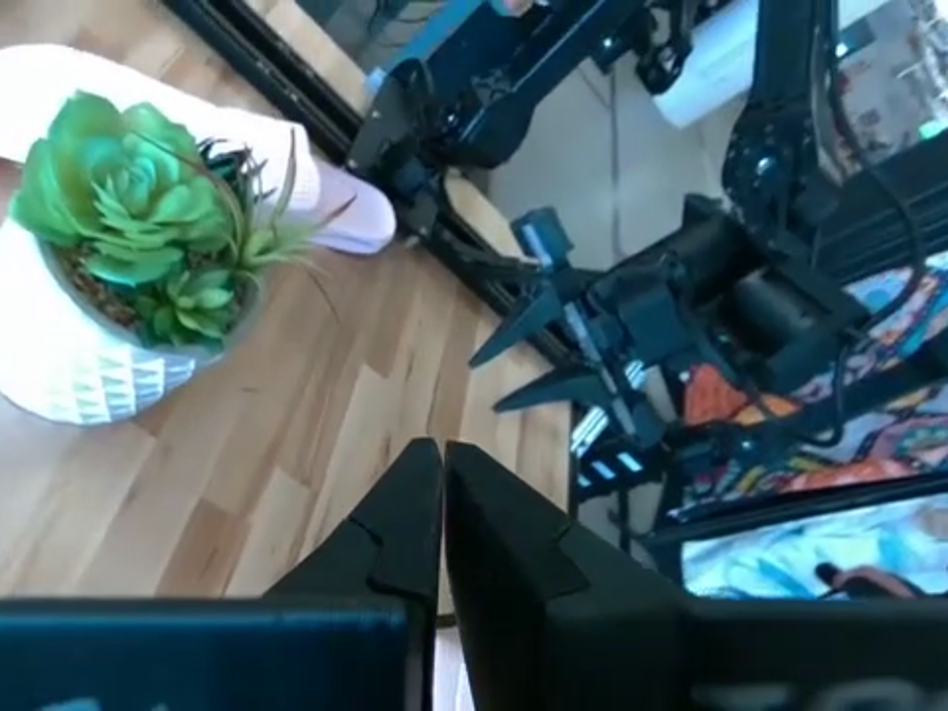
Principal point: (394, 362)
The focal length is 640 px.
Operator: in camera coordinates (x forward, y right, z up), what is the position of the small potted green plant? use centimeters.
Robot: 29.8, -11.4, 6.4
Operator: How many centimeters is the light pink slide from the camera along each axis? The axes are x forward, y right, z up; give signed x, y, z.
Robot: 42.2, -25.9, 17.7
